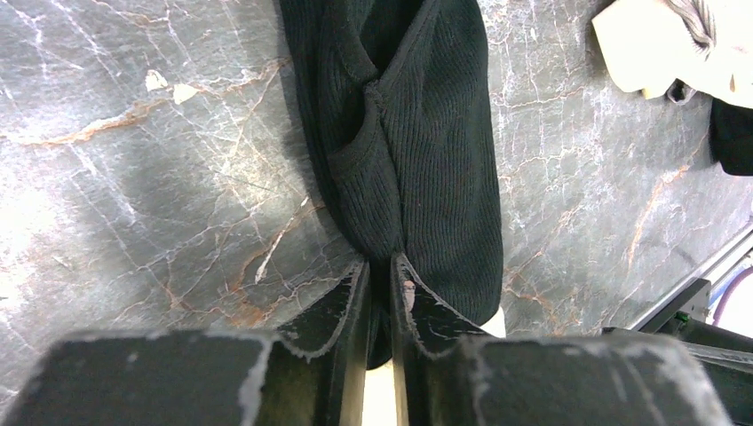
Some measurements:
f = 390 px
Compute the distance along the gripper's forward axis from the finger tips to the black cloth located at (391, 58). 1.7 inches forward.
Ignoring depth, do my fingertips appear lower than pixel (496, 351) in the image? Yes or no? No.
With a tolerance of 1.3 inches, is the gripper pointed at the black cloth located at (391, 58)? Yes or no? No
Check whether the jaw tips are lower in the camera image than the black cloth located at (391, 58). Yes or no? Yes.
